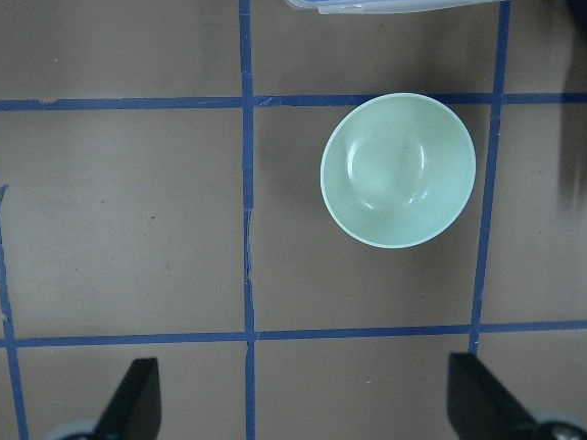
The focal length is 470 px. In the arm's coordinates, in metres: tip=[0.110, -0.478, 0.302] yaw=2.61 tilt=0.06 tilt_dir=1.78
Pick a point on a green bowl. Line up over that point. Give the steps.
Green bowl: at (398, 166)
Spot straight below the gripper: (266, 206)
Offset right in the picture ≈ 0.128 m
Offset up in the picture ≈ 0.037 m
Picture right, in the arm's axes = (cos(yaw), sin(yaw)) = (cos(2.61), sin(2.61)) = (-0.862, 0.507)
Picture up, in the arm's axes = (-sin(yaw), cos(yaw)) = (-0.507, -0.862)
Move = offset right * picture right + offset up * picture up = 0.128 * (-0.862, 0.507) + 0.037 * (-0.507, -0.862) = (-0.129, 0.033) m
Goal = tip + move = (0.110, -0.478) + (-0.129, 0.033) = (-0.019, -0.445) m
Length of the move = sqrt((-0.129)^2 + 0.033^2) = 0.133 m
Lined up before the move (within 0.02 m)? 0.133 >= 0.02, so no
